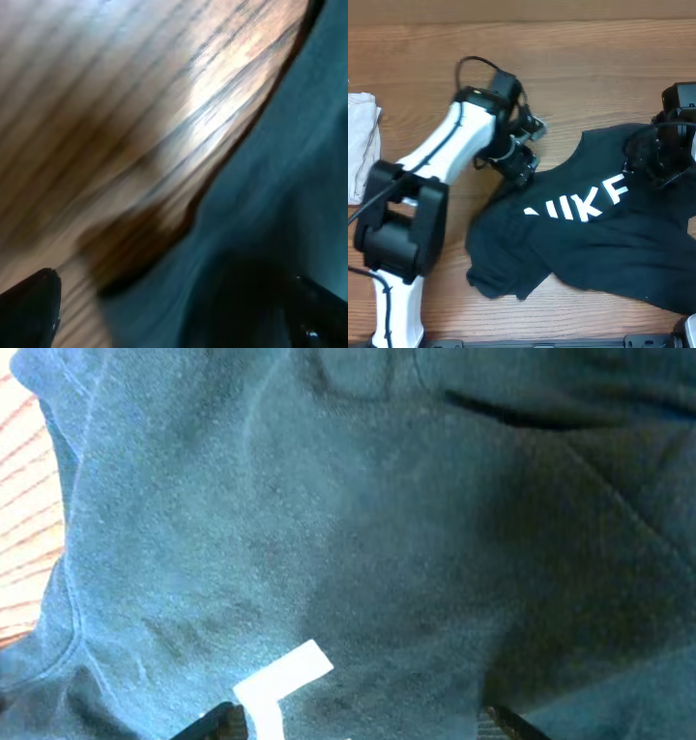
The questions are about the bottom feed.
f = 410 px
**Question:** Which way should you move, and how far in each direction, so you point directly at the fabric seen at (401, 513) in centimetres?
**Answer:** right: 1.1; up: 4.1

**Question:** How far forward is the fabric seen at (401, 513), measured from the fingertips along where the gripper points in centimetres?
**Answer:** 3.3

